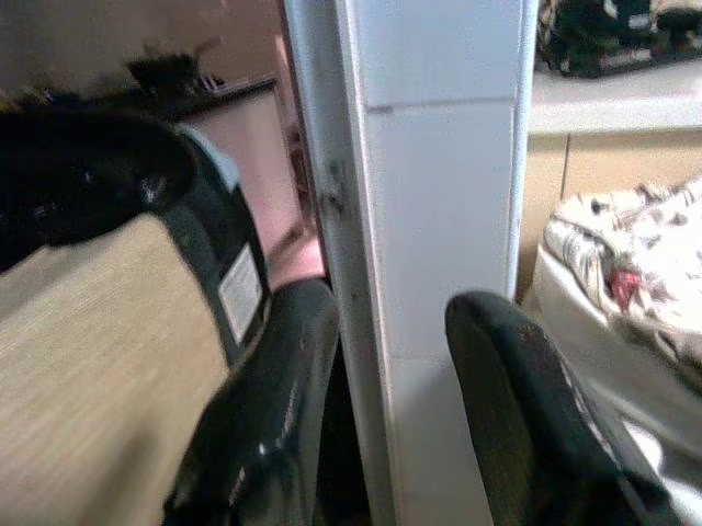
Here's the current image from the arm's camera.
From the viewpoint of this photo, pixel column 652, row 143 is 538 millimetres away.
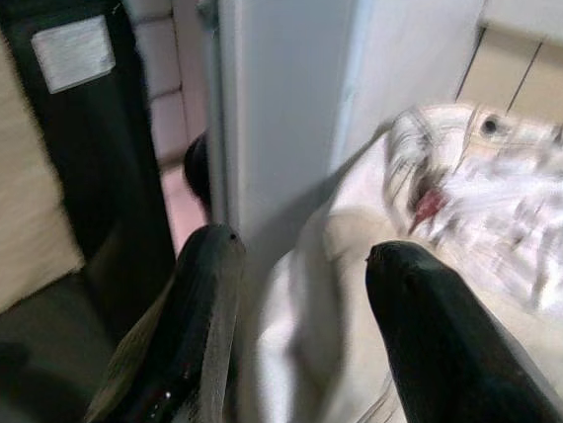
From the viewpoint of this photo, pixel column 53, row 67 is 319 millimetres away.
